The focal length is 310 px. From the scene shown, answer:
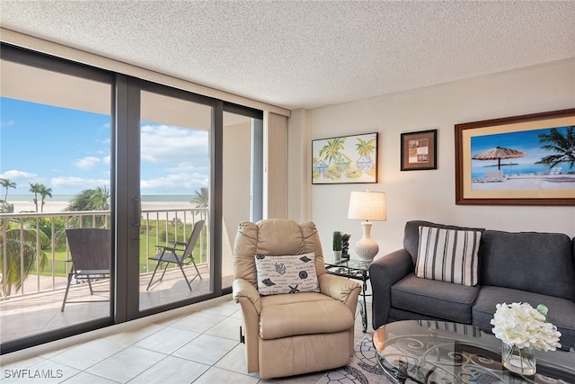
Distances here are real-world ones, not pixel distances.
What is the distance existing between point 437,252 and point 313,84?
6.67 feet

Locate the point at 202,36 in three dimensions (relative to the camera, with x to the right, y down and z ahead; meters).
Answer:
(-0.62, -1.13, 2.28)

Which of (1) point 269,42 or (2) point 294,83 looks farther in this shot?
(2) point 294,83

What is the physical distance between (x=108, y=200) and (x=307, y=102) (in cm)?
252

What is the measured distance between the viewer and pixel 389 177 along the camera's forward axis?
3617 mm

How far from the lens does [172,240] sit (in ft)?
12.8

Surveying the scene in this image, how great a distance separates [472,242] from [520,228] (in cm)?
57

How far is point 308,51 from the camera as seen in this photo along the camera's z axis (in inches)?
99.6

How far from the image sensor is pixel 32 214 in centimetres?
286

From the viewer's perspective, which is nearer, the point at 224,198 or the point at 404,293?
the point at 404,293

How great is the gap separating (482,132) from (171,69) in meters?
3.00

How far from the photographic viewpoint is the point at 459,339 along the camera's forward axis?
6.18ft

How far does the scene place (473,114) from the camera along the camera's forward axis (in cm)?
310

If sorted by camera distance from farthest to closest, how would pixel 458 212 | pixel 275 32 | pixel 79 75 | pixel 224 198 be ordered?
1. pixel 224 198
2. pixel 458 212
3. pixel 79 75
4. pixel 275 32

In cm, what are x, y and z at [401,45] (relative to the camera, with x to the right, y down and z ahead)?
(87, -112, 242)

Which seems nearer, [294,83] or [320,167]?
[294,83]

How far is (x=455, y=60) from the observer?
270 centimetres

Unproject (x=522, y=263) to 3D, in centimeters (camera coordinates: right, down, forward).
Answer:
(189, 58, 253)

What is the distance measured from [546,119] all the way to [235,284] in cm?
295

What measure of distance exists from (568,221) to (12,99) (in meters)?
4.78

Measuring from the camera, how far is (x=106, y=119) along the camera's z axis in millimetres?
2955

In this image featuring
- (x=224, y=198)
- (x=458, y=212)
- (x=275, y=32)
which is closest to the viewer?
(x=275, y=32)

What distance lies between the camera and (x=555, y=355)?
1645 millimetres
